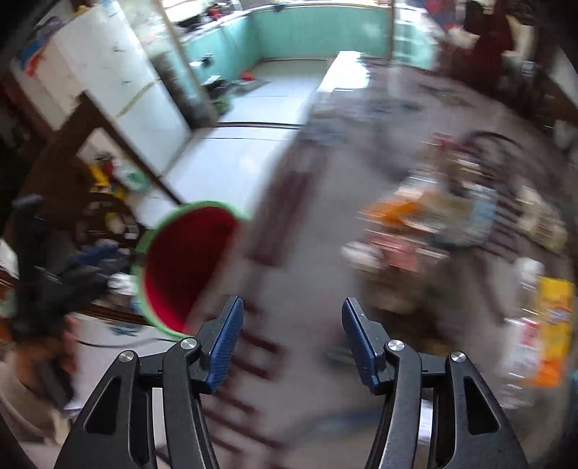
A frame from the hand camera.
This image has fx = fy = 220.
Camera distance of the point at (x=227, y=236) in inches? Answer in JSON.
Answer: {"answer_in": 17.9}
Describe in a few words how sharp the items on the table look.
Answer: Heavily motion-blurred
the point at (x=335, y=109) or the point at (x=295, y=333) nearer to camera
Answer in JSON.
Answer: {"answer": "point at (x=295, y=333)"}
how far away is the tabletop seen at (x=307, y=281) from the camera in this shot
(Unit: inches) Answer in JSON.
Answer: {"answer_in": 8.4}
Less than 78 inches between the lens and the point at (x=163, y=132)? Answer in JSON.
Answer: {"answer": true}
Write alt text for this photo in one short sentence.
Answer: A black gripper hovers over a cluttered dark table beside a red container with a green rim.
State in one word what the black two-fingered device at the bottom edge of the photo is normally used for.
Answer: Gripping
